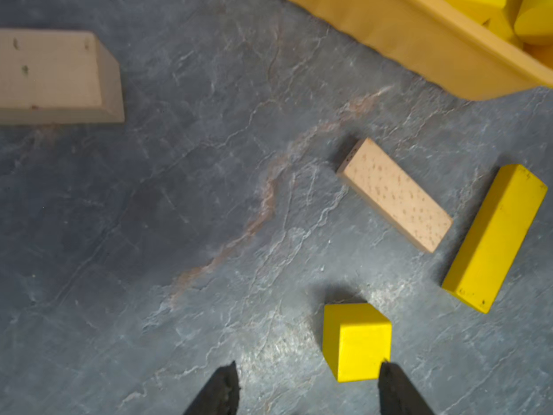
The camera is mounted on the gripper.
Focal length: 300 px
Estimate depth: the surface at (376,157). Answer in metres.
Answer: Depth: 0.168 metres.
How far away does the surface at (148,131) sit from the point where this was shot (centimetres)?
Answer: It's about 16.6 centimetres away.
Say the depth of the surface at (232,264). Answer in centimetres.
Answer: That's 17.5 centimetres.
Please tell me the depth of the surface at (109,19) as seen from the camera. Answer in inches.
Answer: Maybe 6.3 inches.
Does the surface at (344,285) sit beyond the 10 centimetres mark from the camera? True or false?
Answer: true
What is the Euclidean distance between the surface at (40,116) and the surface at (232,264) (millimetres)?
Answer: About 111 millimetres apart.
